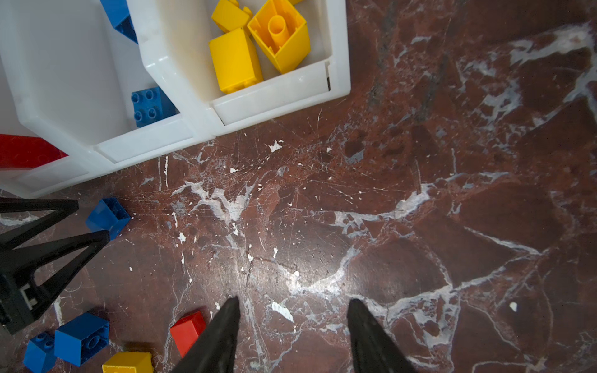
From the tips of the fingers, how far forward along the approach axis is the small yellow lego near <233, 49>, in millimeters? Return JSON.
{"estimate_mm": 139}
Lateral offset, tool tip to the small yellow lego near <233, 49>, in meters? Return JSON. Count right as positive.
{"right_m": -0.044}
